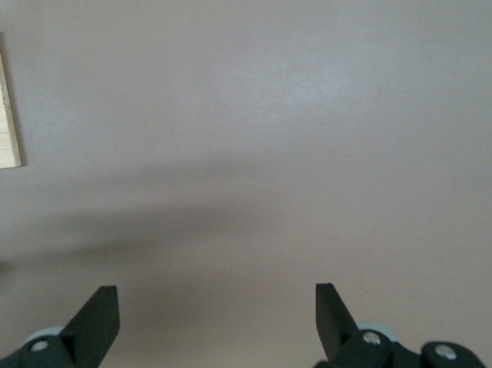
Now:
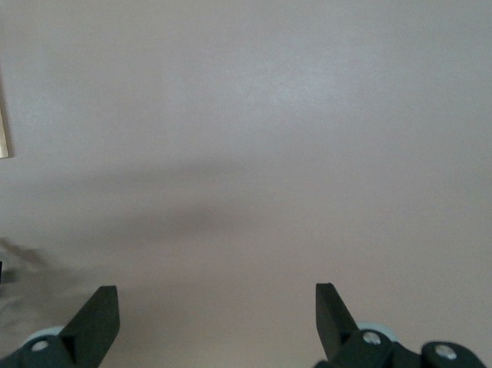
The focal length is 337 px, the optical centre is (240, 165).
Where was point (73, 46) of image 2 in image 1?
[83, 52]
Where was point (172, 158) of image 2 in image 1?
[185, 165]
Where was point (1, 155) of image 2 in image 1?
[14, 164]
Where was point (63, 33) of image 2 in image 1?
[73, 39]
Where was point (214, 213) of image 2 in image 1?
[229, 220]
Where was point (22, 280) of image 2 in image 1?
[37, 290]
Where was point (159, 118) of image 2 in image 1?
[171, 123]
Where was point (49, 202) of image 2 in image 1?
[62, 210]
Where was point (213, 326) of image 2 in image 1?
[230, 336]
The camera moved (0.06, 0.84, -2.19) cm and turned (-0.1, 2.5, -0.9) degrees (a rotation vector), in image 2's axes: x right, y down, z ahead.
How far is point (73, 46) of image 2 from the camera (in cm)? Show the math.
In image 1: (83, 52)
Lens distortion: small
With the camera's turn undone = (83, 52) rotated by (0.1, -2.5, 0.9) degrees = (66, 46)
Parallax in x = 66 - 73 = -7 px, too small to triangulate
Estimated depth ~ 58.9 cm
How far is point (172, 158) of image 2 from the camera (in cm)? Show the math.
In image 1: (185, 165)
Lens distortion: small
With the camera's turn undone = (185, 165) rotated by (0.1, -2.5, 0.9) degrees = (170, 163)
Parallax in y = 163 - 158 = 5 px, too small to triangulate
Estimated depth ~ 61.8 cm
